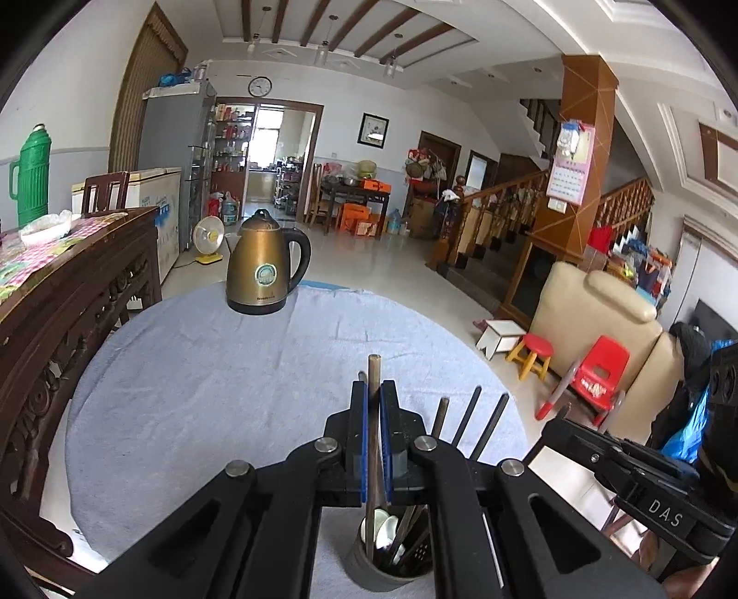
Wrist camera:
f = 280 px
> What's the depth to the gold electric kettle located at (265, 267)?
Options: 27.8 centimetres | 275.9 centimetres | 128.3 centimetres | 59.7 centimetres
59.7 centimetres
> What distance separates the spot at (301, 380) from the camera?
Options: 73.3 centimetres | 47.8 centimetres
47.8 centimetres
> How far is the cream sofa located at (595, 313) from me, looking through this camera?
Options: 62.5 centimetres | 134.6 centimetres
134.6 centimetres
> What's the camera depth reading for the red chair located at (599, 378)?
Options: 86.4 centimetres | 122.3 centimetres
122.3 centimetres
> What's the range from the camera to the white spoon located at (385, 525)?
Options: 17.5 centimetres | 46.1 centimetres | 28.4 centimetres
17.5 centimetres
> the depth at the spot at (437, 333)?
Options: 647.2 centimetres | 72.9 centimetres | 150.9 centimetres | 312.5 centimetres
72.9 centimetres
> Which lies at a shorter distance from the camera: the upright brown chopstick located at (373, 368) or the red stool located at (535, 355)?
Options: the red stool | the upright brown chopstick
the upright brown chopstick
